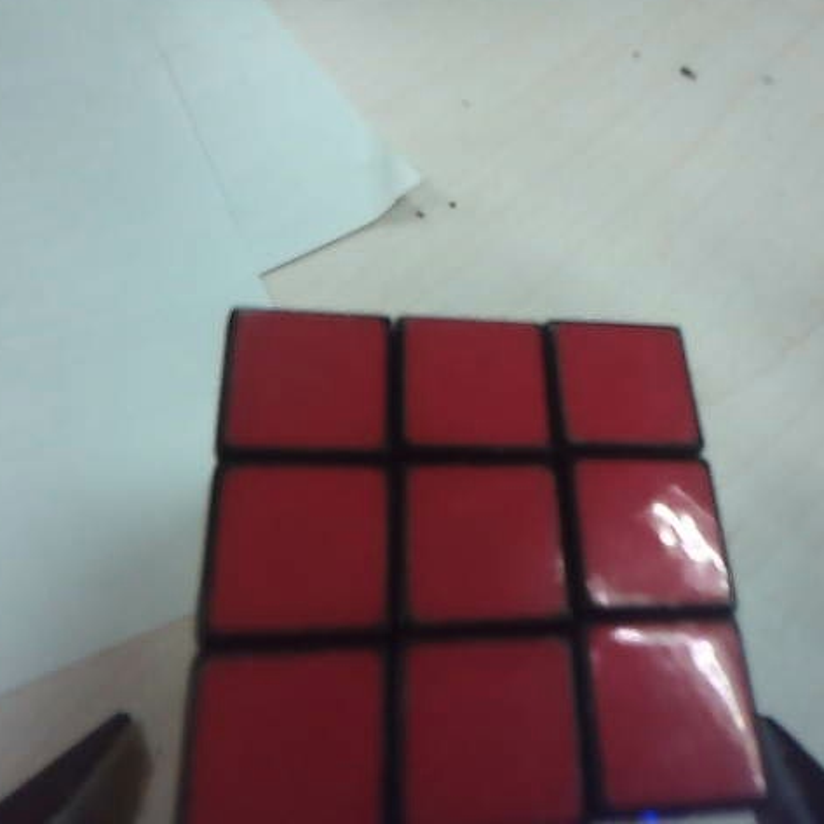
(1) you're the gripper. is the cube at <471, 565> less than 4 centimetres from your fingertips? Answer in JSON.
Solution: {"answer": true}
